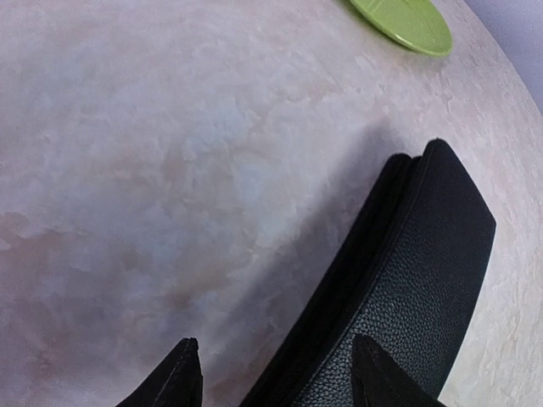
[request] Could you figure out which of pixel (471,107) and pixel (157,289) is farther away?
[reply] Pixel (471,107).
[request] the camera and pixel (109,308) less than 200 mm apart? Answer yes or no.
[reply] Yes.
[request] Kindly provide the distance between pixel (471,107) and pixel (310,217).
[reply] Approx. 236 mm.
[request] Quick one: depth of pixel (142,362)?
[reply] Approx. 119 mm.
